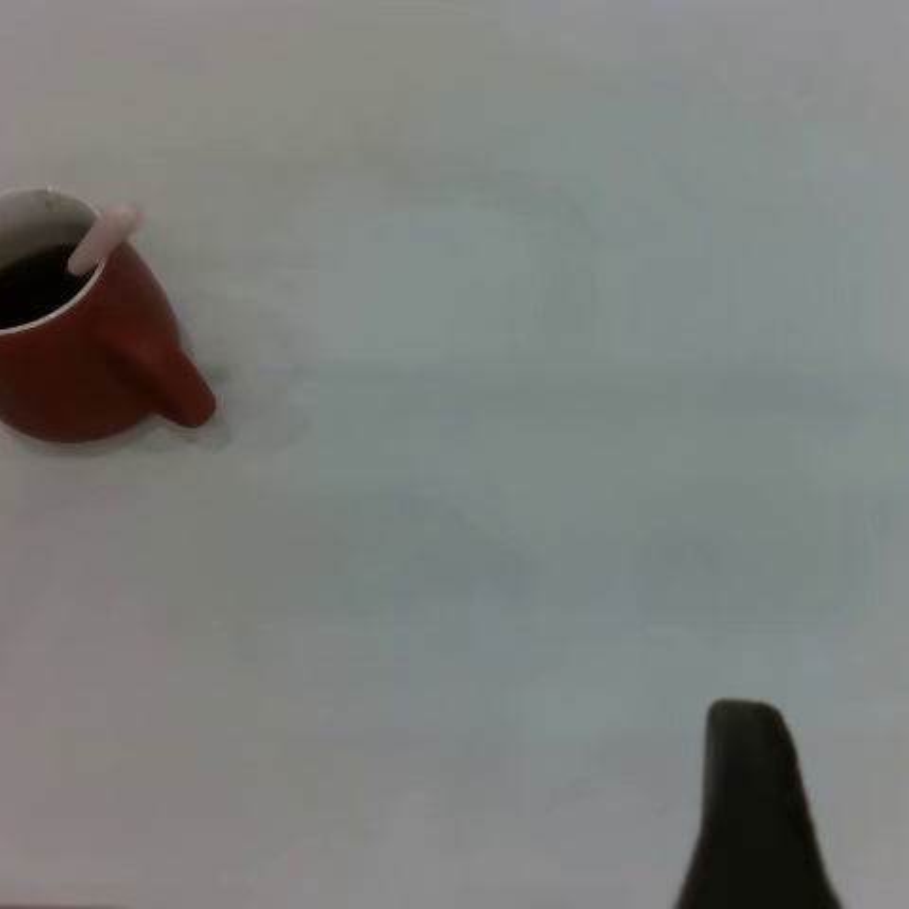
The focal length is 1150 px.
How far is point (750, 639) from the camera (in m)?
0.507
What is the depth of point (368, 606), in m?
0.515
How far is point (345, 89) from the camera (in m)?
0.677
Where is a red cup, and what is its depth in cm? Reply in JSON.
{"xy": [59, 343], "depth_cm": 49.9}
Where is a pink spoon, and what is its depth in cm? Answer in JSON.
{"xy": [101, 239], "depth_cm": 50.5}
